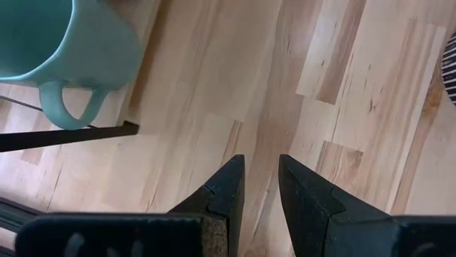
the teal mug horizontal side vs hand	left
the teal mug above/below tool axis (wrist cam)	up 5 cm
